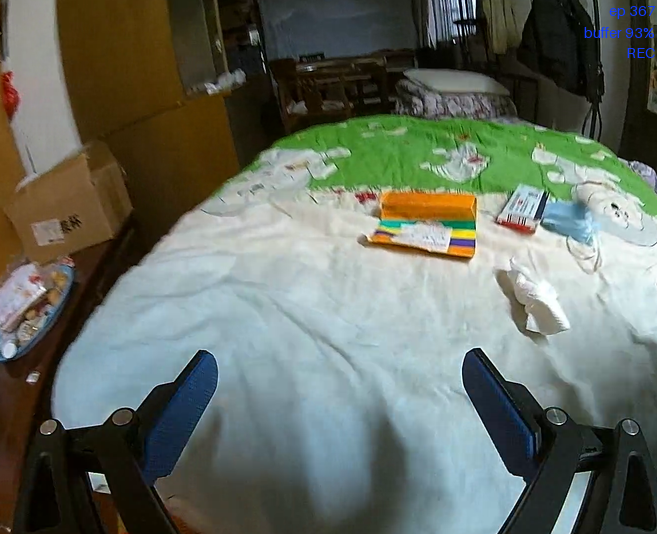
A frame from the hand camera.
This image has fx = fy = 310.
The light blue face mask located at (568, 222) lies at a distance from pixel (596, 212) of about 13.2 cm.
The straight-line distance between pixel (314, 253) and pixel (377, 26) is 404.3 cm.
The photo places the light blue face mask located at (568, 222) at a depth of 26.0 cm.
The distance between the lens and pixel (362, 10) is 280.5 cm.
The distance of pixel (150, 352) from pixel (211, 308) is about 7.2 cm.
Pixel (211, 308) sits 26.3 cm from the camera.
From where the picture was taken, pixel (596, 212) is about 30.8 cm away.
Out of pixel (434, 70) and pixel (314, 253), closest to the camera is pixel (314, 253).
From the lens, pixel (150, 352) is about 23.3 cm away.
